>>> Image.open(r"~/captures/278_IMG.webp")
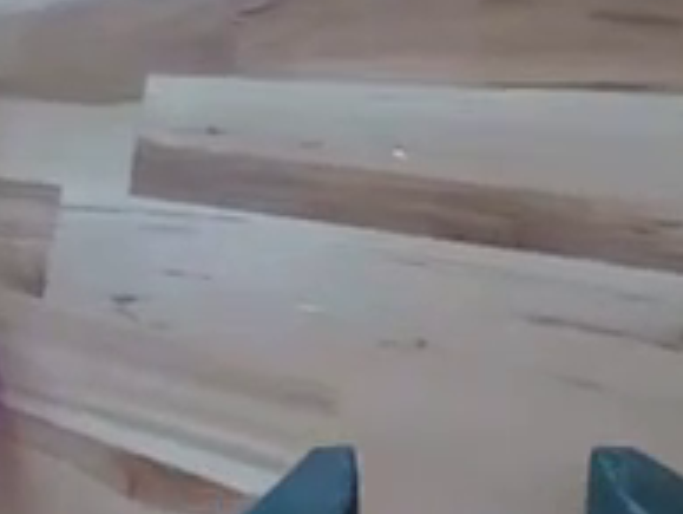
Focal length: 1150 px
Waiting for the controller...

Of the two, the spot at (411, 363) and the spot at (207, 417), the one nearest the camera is the spot at (411, 363).
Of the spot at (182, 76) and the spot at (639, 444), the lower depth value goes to the spot at (639, 444).
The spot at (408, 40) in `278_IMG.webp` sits 34.7 cm from the camera.
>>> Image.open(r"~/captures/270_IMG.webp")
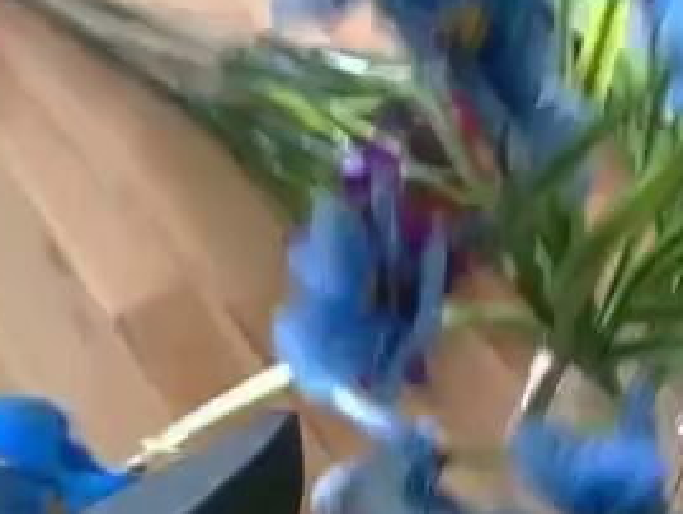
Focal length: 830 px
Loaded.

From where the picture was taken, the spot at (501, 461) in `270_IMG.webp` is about 35.7 cm away.
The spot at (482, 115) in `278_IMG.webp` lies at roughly 32.6 cm from the camera.
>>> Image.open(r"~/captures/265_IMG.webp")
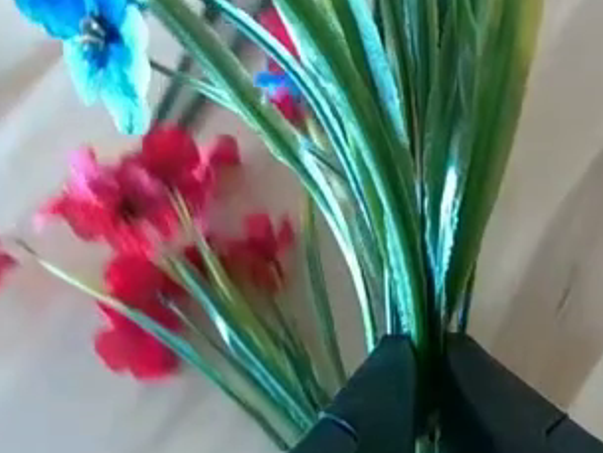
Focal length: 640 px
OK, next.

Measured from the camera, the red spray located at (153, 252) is 24.9 cm away.
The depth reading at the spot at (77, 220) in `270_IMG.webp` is 42.3 cm.
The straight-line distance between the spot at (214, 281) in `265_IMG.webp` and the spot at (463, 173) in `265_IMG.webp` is 15.4 cm.
